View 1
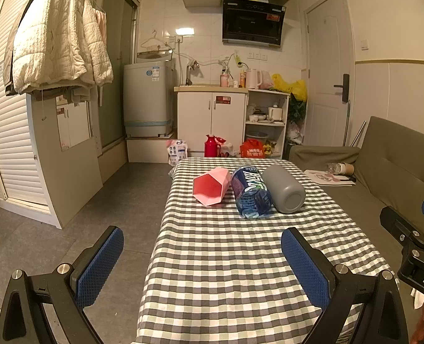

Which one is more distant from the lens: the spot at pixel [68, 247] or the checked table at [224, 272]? the spot at pixel [68, 247]
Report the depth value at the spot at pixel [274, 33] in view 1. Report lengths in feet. 5.9 ft
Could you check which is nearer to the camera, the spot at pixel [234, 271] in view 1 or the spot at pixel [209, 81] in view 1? the spot at pixel [234, 271] in view 1
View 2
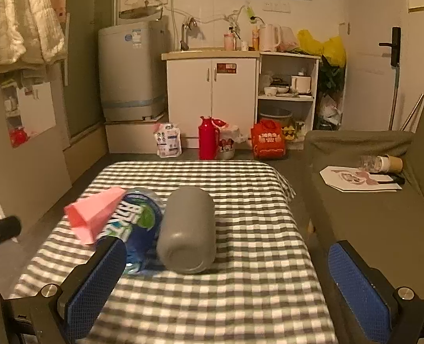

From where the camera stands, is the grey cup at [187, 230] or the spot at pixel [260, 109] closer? the grey cup at [187, 230]
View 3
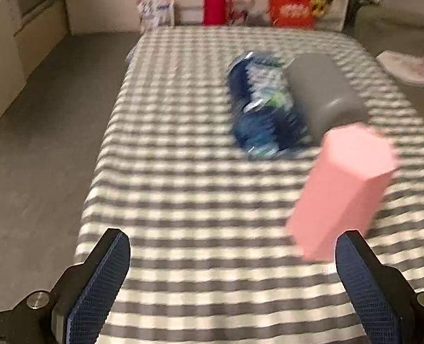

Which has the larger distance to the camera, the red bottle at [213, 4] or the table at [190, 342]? the red bottle
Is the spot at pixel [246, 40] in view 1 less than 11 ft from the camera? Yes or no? yes
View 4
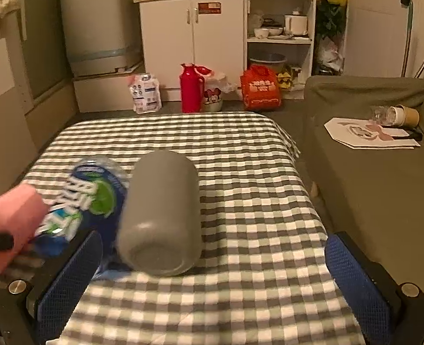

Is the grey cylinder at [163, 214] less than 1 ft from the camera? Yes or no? yes
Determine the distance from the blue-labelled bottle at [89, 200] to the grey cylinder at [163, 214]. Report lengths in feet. 0.2 ft
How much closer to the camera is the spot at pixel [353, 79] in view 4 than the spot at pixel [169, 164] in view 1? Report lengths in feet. 3.7 ft
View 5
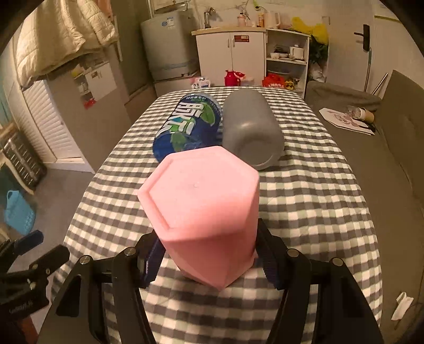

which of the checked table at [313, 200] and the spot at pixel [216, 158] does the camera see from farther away the checked table at [313, 200]
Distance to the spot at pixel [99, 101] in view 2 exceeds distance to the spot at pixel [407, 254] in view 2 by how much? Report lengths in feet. 4.6 ft
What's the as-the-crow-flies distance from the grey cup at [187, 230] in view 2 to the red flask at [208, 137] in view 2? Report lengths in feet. 4.5 ft
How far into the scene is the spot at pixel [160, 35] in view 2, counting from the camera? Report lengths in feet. 5.9 ft
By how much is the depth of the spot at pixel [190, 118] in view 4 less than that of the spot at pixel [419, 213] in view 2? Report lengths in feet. 0.5 ft
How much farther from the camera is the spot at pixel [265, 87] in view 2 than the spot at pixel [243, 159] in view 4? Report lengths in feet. 5.1 ft
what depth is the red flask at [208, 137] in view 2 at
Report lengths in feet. 5.3 ft
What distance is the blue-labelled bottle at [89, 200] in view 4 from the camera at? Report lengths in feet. 0.7 ft
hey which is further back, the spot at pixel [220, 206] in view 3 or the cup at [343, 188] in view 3 the spot at pixel [220, 206] in view 3
